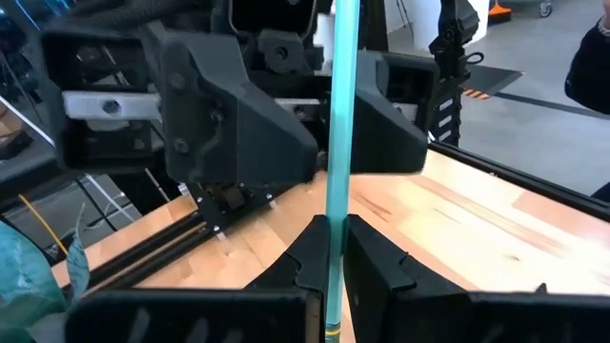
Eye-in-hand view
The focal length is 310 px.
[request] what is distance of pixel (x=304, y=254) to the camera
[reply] That's 7.2 cm.
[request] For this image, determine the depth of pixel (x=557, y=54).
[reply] The camera is 243.1 cm from pixel (x=557, y=54).
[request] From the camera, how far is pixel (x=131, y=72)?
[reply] The depth is 13.5 cm.
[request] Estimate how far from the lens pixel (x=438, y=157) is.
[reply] About 56.7 cm from the camera.
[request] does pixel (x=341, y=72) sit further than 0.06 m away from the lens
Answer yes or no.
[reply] Yes
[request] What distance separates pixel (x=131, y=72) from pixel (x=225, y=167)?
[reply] I get 6.5 cm.
